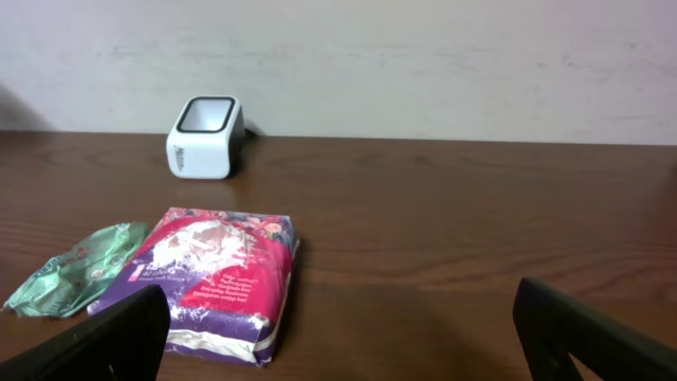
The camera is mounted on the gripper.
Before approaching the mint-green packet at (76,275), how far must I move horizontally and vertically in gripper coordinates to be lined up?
Shift 22.2cm to the left and 11.6cm down.
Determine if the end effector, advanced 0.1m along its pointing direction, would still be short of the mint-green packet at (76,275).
yes
